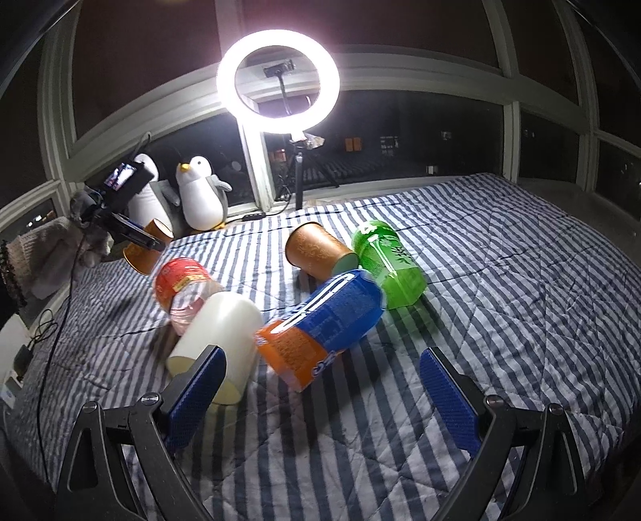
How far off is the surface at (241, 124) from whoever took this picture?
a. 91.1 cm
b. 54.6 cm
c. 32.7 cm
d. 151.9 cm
b.
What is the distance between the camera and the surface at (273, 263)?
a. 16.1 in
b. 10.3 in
a.
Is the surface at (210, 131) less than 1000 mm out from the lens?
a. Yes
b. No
a.
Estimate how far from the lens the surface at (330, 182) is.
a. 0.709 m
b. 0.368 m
a.
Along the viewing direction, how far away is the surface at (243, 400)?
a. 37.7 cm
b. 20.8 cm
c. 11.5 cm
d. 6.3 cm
b.
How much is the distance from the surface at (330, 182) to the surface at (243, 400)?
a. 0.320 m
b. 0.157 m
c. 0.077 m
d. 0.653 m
d.
